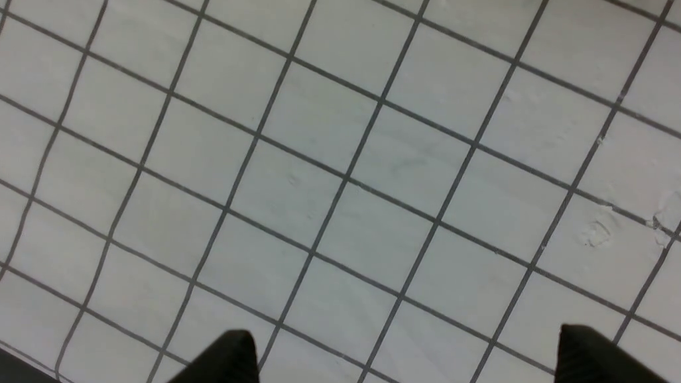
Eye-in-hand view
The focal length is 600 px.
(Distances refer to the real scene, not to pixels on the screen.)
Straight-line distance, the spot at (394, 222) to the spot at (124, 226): 14 cm.
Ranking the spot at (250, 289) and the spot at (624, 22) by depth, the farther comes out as the spot at (250, 289).
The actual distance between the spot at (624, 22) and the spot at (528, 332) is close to 15 cm.
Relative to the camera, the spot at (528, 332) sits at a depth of 28 cm.
